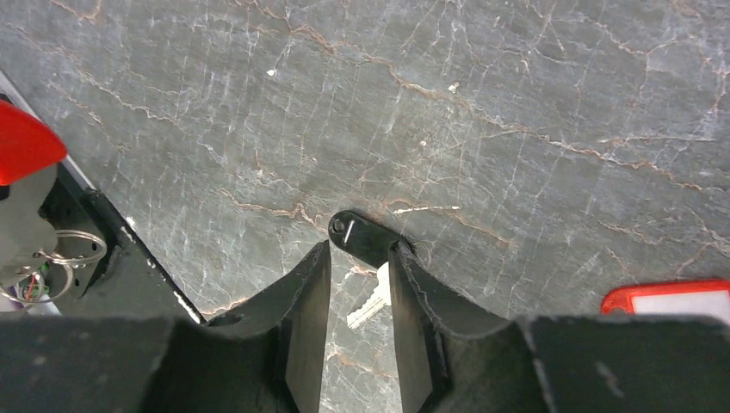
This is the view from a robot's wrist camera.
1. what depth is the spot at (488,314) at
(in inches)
It's about 3.1 inches away.
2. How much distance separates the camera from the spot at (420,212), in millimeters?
Looks like 184 millimeters.
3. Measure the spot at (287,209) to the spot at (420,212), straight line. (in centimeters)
Best guess: 8.0 centimeters.
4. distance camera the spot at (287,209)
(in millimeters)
About 217 millimeters from the camera.
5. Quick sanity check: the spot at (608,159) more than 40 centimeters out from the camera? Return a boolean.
False
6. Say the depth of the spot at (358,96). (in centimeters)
Somewhere near 19.3 centimeters.
